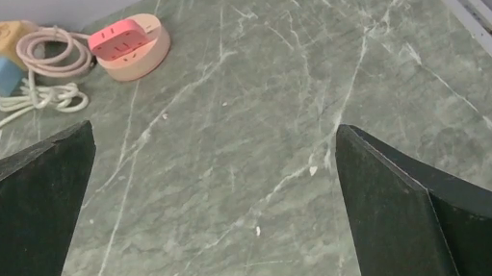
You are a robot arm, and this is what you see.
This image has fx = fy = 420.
[INFO] the pink plug at column 116, row 39 maximum length: 69 mm
